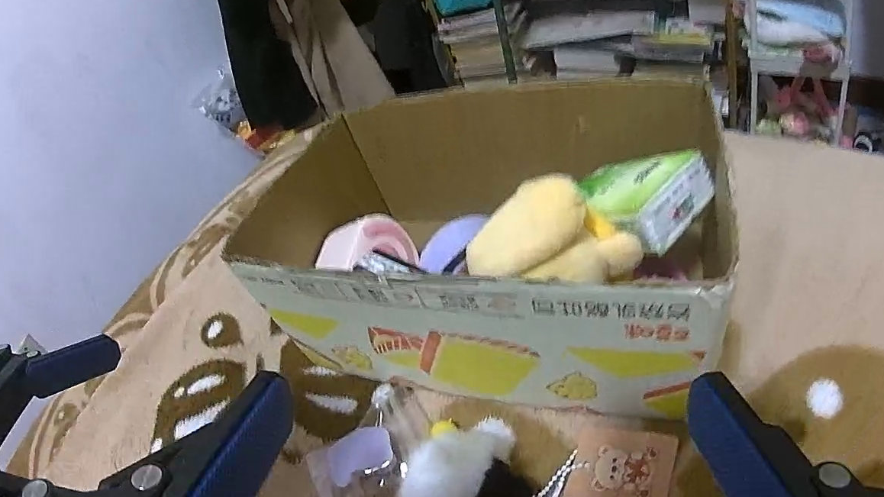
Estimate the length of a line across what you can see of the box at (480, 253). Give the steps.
Actual span ≈ 17.8 cm
Edge pixels: (466, 395), (498, 87)
Span in pixels = √((498 − 466)² + (395 − 87)²) = 310 px
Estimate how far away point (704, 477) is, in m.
0.19
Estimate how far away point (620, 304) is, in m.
0.15
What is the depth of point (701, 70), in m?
0.91
